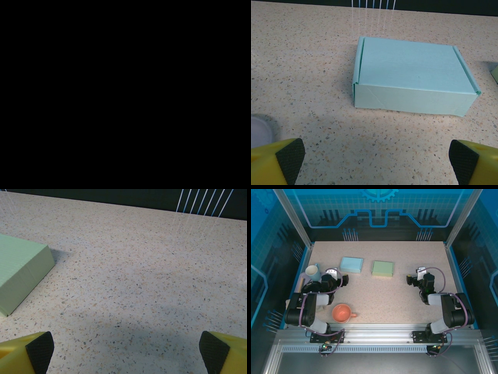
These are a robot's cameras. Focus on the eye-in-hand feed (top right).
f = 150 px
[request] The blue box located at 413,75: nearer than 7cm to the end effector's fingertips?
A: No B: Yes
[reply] A
